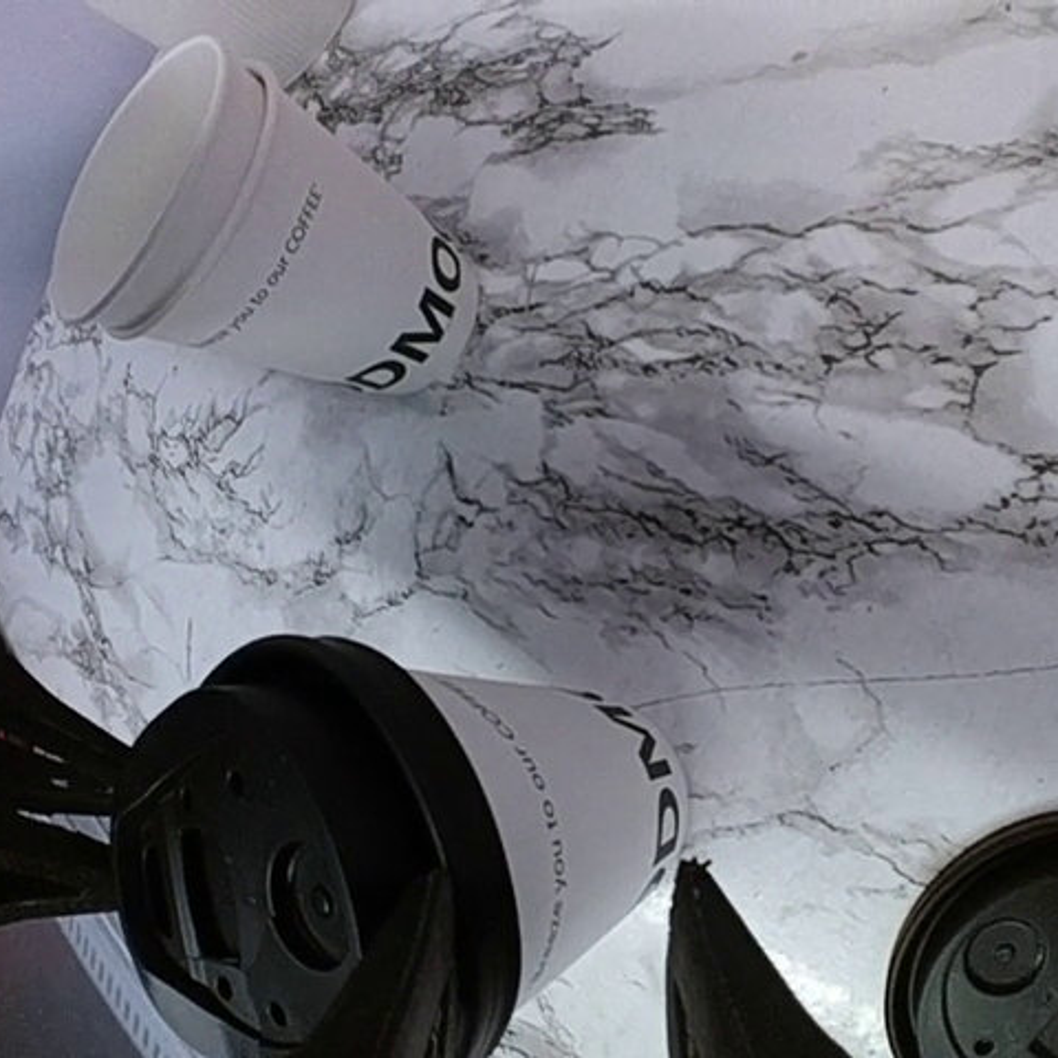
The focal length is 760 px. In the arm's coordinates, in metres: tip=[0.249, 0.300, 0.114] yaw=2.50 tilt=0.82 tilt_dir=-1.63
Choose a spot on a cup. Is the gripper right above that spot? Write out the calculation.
Cup: pixel (549, 805)
Going straight down, the gripper lands at: (768, 793)
Gap right in the image ≈ -0.012 m
Gap up in the image ≈ 0.011 m
Image right, in the arm's axes = (cos(yaw), sin(yaw)) = (cos(2.50), sin(2.50)) = (-0.801, 0.598)
Image up, in the arm's axes = (-sin(yaw), cos(yaw)) = (-0.598, -0.801)
Move = gap right * image right + gap up * image up = -0.012 * (-0.801, 0.598) + 0.011 * (-0.598, -0.801) = (0.003, -0.016) m
Goal = tip + move = (0.249, 0.300) + (0.003, -0.016) = (0.252, 0.284) m
Distance to move = sqrt(0.003^2 + (-0.016)^2) = 0.016 m
Lined up (within 0.02 m)? 0.016 < 0.02, so yes
